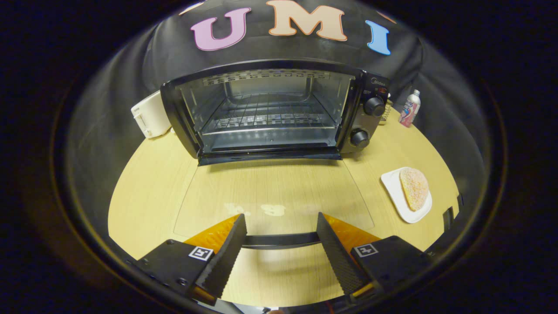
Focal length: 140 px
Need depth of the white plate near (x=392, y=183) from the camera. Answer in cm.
21.9 cm

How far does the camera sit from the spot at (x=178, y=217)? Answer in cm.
17.2 cm

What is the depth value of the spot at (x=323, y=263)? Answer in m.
0.141 m

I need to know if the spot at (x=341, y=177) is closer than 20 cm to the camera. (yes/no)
No

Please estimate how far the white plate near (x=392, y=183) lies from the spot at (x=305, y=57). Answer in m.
0.285 m

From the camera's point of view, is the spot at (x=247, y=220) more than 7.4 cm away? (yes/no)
Yes

